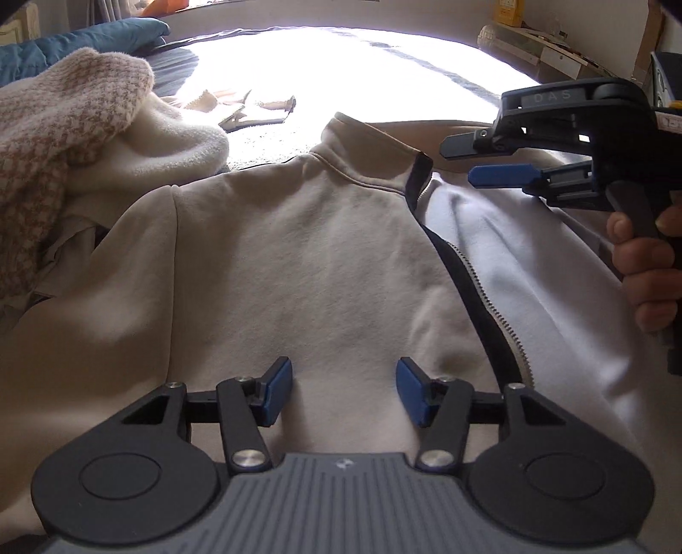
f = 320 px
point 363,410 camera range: 13.4 centimeters
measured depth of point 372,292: 18.1 centimeters
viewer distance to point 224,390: 8.9 centimeters
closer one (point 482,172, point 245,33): point 482,172
